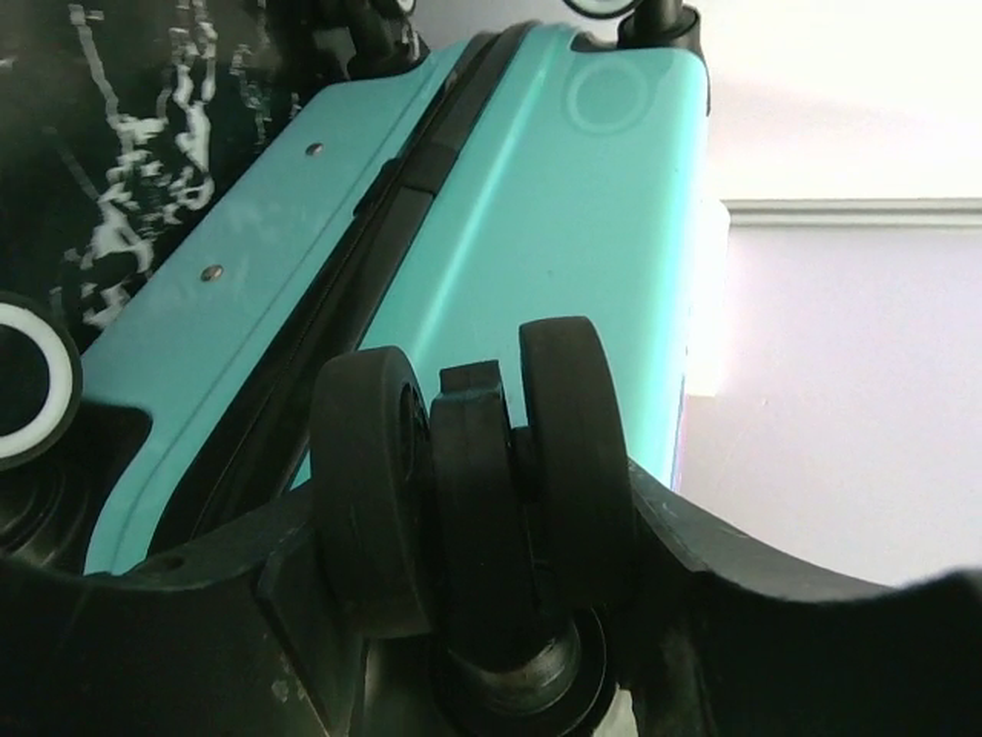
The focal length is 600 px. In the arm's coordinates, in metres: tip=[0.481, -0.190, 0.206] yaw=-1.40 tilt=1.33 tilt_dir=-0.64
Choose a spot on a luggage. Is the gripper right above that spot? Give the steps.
Luggage: at (462, 198)
Where the gripper would land: (45, 406)
Error right in the image ≈ 0.101 m
Error up in the image ≈ 0.078 m
Image right, in the arm's axes = (cos(yaw), sin(yaw)) = (cos(-1.40), sin(-1.40)) = (0.170, -0.985)
Image up, in the arm's axes = (-sin(yaw), cos(yaw)) = (0.985, 0.170)
Move = error right × image right + error up × image up = 0.101 × (0.170, -0.985) + 0.078 × (0.985, 0.170) = (0.094, -0.086) m
New position = tip + move = (0.481, -0.190) + (0.094, -0.086) = (0.575, -0.276) m
Distance to move = √(0.094² + (-0.086)²) = 0.127 m
Lined up (within 0.02 m)? 0.127 ≥ 0.02, so no
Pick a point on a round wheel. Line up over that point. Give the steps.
Round wheel: at (571, 399)
Where the gripper would land: (45, 406)
Error right in the image ≈ -0.039 m (measured parallel to the ground, though from here the point appears right of the landing spot)
Error up in the image ≈ 0.022 m
Image right, in the arm's axes = (cos(yaw), sin(yaw)) = (cos(-1.40), sin(-1.40)) = (0.170, -0.985)
Image up, in the arm's axes = (-sin(yaw), cos(yaw)) = (0.985, 0.170)
Move = error right × image right + error up × image up = -0.039 × (0.170, -0.985) + 0.022 × (0.985, 0.170) = (0.015, 0.042) m
New position = tip + move = (0.481, -0.190) + (0.015, 0.042) = (0.496, -0.148) m
Distance to move = √(0.015² + 0.042²) = 0.045 m
Lined up before moving (within 0.02 m)? 0.045 ≥ 0.02, so no
